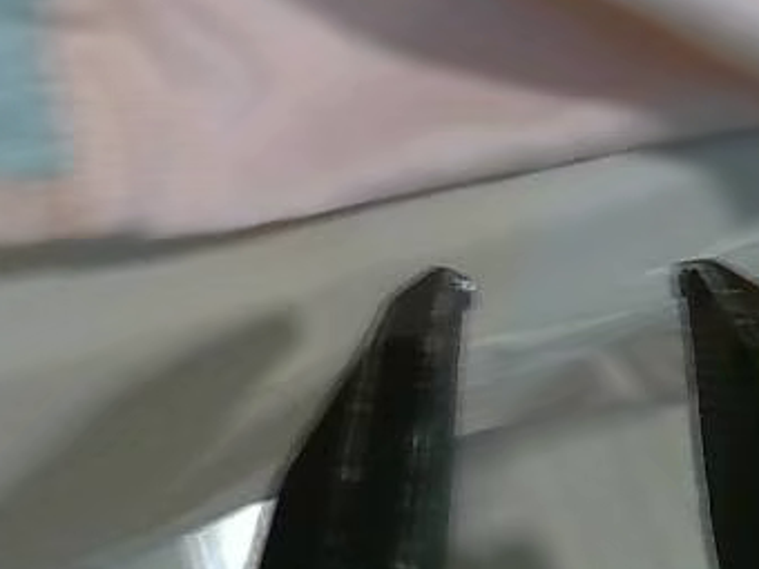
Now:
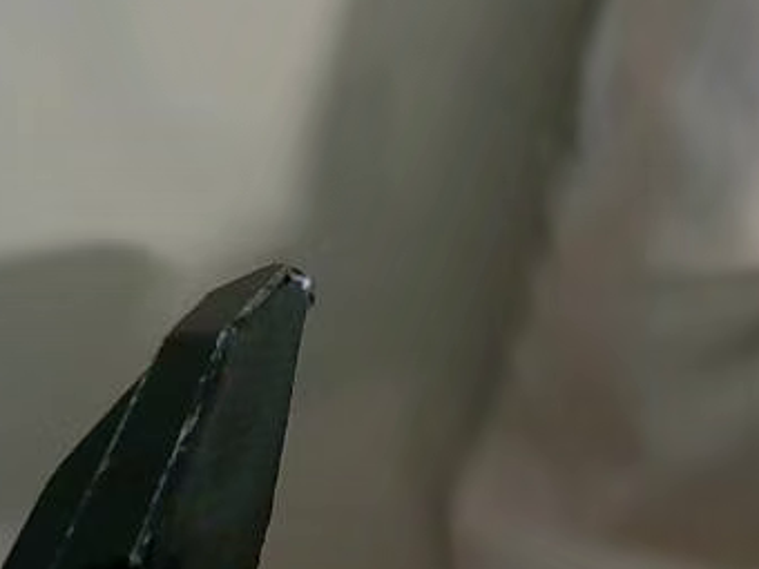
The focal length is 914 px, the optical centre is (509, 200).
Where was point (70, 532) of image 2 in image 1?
on the gripper
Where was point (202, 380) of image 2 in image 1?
on the gripper
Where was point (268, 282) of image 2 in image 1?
on the gripper
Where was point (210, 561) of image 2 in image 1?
on the gripper
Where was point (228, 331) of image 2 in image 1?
on the gripper
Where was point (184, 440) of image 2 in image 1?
on the gripper
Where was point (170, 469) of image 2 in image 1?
on the gripper
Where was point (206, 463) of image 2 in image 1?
on the gripper
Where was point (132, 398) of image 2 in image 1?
on the gripper
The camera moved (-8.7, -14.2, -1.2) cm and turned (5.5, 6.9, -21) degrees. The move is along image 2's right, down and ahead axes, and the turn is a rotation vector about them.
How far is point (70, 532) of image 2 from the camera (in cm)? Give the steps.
Same point in image 1: it moves with the camera, so can't triangulate
Depth by eye ≈ 6.8 cm
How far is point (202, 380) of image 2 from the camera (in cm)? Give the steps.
Same point in image 1: it moves with the camera, so can't triangulate
Depth by eye ≈ 8.0 cm
